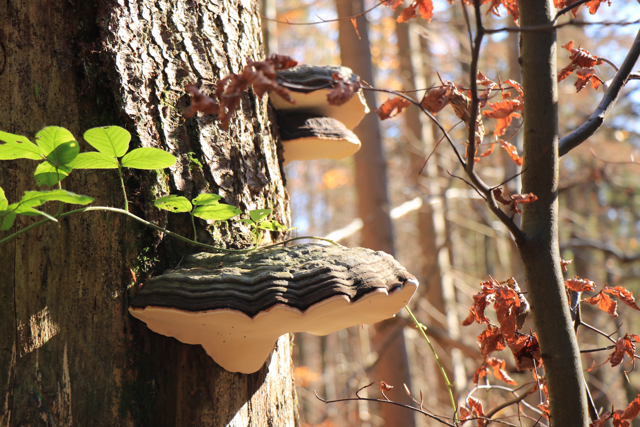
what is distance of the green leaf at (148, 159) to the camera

19.4 in

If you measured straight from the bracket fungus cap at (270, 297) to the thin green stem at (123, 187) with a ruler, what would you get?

6.8 in

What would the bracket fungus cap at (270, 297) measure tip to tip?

10.4 in

